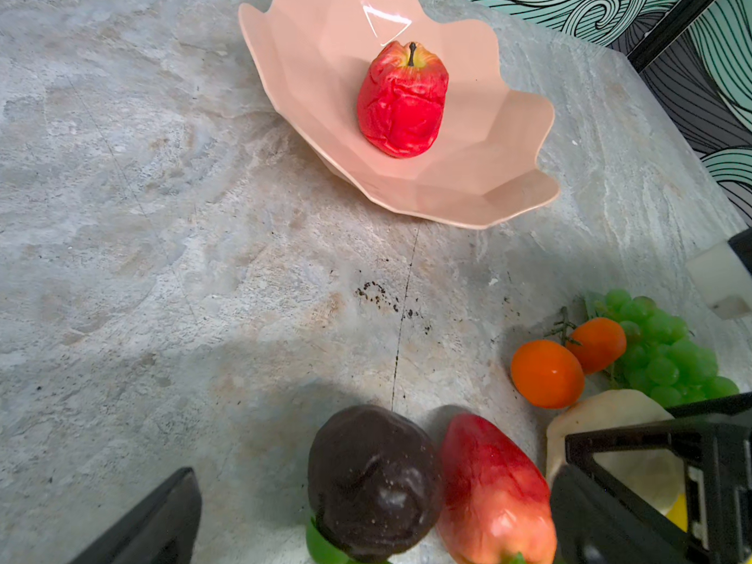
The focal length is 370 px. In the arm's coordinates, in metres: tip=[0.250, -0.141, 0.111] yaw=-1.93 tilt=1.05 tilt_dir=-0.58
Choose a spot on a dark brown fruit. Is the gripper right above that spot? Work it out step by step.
Dark brown fruit: pixel (373, 484)
Where the gripper would land: (312, 493)
Error right in the image ≈ 0.018 m
Error up in the image ≈ 0.003 m
Image right, in the arm's axes = (cos(yaw), sin(yaw)) = (cos(-1.93), sin(-1.93)) = (-0.352, -0.936)
Image up, in the arm's axes = (-sin(yaw), cos(yaw)) = (0.936, -0.352)
Move = error right * image right + error up * image up = 0.018 * (-0.352, -0.936) + 0.003 * (0.936, -0.352) = (-0.004, -0.018) m
Target = tip + move = (0.250, -0.141) + (-0.004, -0.018) = (0.246, -0.159) m
Length of the move = sqrt((-0.004)^2 + (-0.018)^2) = 0.018 m
Lined up (within 0.02 m)? 0.018 < 0.02, so yes
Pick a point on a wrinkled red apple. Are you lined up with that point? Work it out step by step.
Wrinkled red apple: pixel (402, 101)
Where the gripper would land: (312, 493)
Error right in the image ≈ 0.040 m
Error up in the image ≈ 0.226 m
Image right, in the arm's axes = (cos(yaw), sin(yaw)) = (cos(-1.93), sin(-1.93)) = (-0.352, -0.936)
Image up, in the arm's axes = (-sin(yaw), cos(yaw)) = (0.936, -0.352)
Move = error right * image right + error up * image up = 0.040 * (-0.352, -0.936) + 0.226 * (0.936, -0.352) = (0.197, -0.117) m
Target = tip + move = (0.250, -0.141) + (0.197, -0.117) = (0.447, -0.258) m
Length of the move = sqrt(0.197^2 + (-0.117)^2) = 0.229 m
Lined up (within 0.02 m)? 0.229 >= 0.02, so no
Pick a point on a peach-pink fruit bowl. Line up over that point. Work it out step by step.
Peach-pink fruit bowl: pixel (482, 180)
Where the gripper would land: (312, 493)
Error right in the image ≈ 0.127 m
Error up in the image ≈ 0.213 m
Image right, in the arm's axes = (cos(yaw), sin(yaw)) = (cos(-1.93), sin(-1.93)) = (-0.352, -0.936)
Image up, in the arm's axes = (-sin(yaw), cos(yaw)) = (0.936, -0.352)
Move = error right * image right + error up * image up = 0.127 * (-0.352, -0.936) + 0.213 * (0.936, -0.352) = (0.155, -0.194) m
Target = tip + move = (0.250, -0.141) + (0.155, -0.194) = (0.405, -0.335) m
Length of the move = sqrt(0.155^2 + (-0.194)^2) = 0.248 m
Already lined up (within 0.02 m)? 0.248 >= 0.02, so no
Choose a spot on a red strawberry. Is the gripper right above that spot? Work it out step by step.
Red strawberry: pixel (493, 495)
Where the gripper would land: (312, 493)
Error right in the image ≈ 0.080 m
Error up in the image ≈ -0.001 m
Image right, in the arm's axes = (cos(yaw), sin(yaw)) = (cos(-1.93), sin(-1.93)) = (-0.352, -0.936)
Image up, in the arm's axes = (-sin(yaw), cos(yaw)) = (0.936, -0.352)
Move = error right * image right + error up * image up = 0.080 * (-0.352, -0.936) + (-0.001) * (0.936, -0.352) = (-0.029, -0.075) m
Target = tip + move = (0.250, -0.141) + (-0.029, -0.075) = (0.221, -0.216) m
Length of the move = sqrt((-0.029)^2 + (-0.075)^2) = 0.080 m
Lined up (within 0.02 m)? 0.080 >= 0.02, so no
